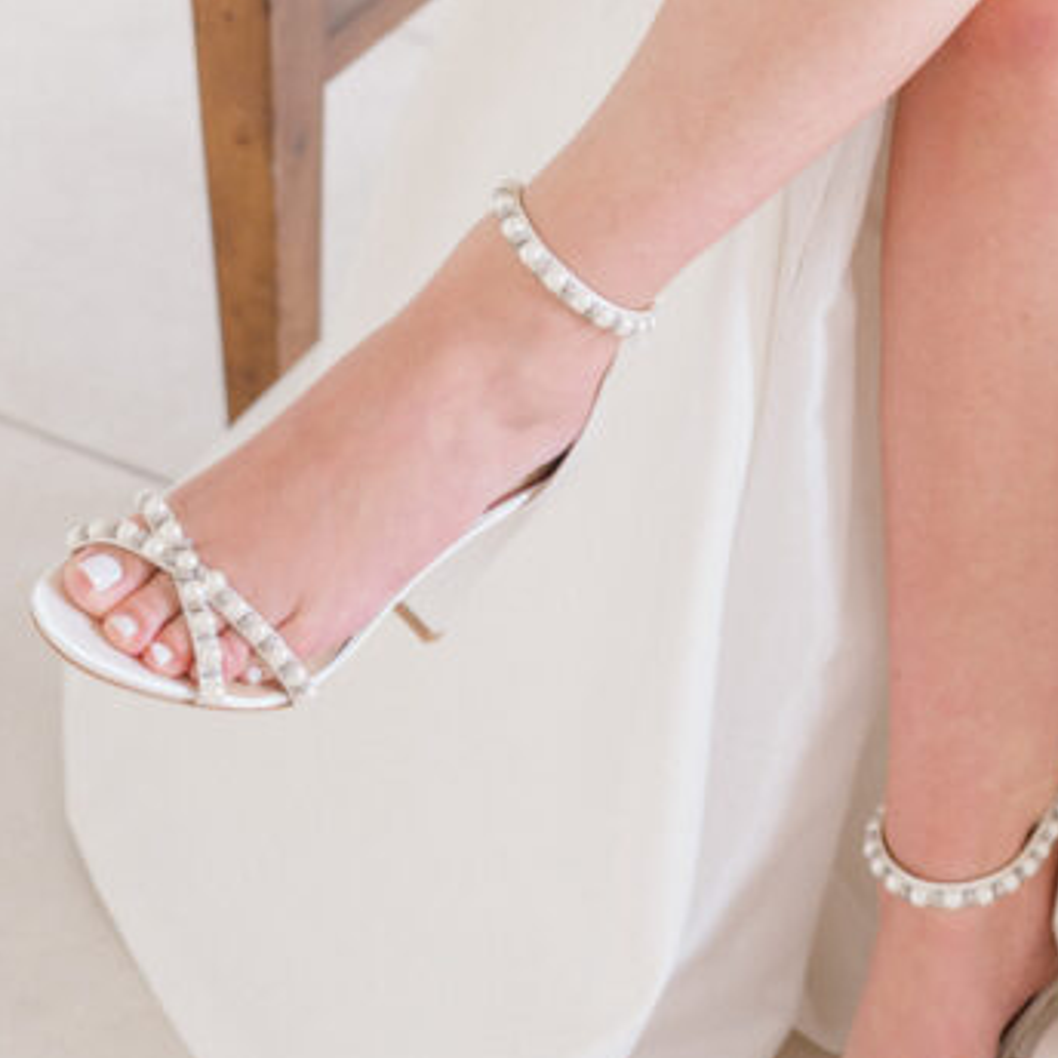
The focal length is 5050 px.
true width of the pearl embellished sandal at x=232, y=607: 0.3 ft
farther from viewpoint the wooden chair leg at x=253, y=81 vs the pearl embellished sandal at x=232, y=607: The wooden chair leg
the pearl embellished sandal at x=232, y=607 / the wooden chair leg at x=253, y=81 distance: 1.5 ft
